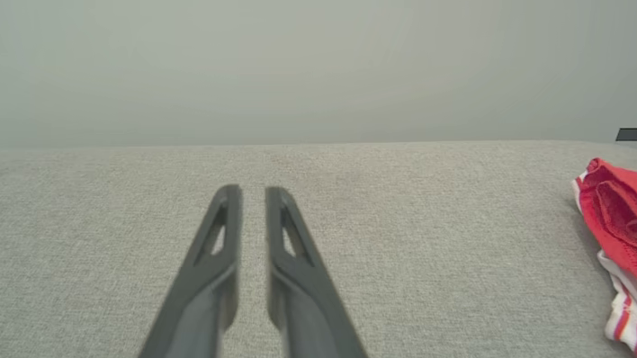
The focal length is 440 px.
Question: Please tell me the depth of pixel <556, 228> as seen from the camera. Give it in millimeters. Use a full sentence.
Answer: The distance from the camera to pixel <556, 228> is 340 mm.

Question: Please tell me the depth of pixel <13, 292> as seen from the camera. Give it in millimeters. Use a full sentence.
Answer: The distance from the camera to pixel <13, 292> is 255 mm.

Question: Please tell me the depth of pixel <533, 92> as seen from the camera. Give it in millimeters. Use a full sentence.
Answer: The distance from the camera to pixel <533, 92> is 618 mm.

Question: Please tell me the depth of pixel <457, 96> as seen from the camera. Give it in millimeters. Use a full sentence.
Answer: The distance from the camera to pixel <457, 96> is 612 mm.

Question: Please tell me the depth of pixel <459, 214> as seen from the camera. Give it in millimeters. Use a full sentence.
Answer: The distance from the camera to pixel <459, 214> is 346 mm.

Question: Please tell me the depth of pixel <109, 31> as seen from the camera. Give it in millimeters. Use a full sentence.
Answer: The distance from the camera to pixel <109, 31> is 530 mm.

